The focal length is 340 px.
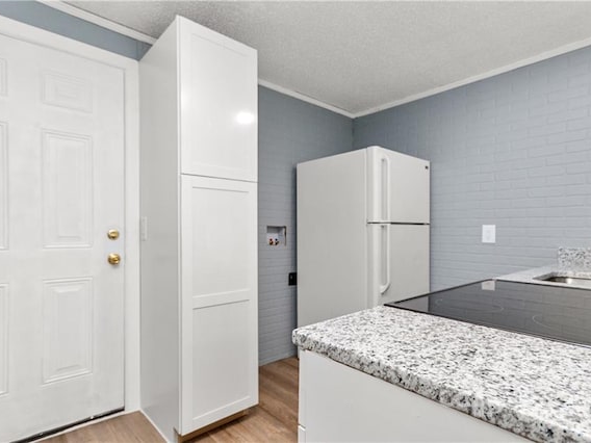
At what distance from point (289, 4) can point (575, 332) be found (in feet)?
6.02

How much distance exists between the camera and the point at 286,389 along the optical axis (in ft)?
7.49

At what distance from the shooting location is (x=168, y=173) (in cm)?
175

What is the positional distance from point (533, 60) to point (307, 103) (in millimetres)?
1686

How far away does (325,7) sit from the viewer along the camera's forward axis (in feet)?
5.88

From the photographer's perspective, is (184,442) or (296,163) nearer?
(184,442)

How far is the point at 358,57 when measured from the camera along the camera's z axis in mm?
2314

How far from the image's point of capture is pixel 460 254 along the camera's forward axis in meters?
2.62

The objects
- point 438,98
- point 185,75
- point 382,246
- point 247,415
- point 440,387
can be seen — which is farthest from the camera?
point 438,98

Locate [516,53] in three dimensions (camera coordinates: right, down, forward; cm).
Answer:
(146, -111, 222)

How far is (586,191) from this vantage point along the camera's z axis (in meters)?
2.04

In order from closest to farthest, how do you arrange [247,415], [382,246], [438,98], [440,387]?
1. [440,387]
2. [247,415]
3. [382,246]
4. [438,98]

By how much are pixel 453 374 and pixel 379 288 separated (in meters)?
1.85

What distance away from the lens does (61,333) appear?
1771 millimetres

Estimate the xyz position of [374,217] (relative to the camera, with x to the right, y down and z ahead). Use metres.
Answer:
(0.54, -0.03, 2.32)

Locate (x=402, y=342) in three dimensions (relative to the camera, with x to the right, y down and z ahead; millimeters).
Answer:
(209, 237, 661)

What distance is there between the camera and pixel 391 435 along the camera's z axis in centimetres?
57

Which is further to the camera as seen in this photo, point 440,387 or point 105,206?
point 105,206

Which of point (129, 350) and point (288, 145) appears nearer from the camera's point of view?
point (129, 350)

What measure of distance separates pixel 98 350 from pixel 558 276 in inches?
99.9

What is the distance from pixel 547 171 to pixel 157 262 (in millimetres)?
2485

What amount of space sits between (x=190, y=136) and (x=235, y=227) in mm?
524

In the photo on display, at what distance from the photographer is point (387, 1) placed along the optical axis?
173 centimetres
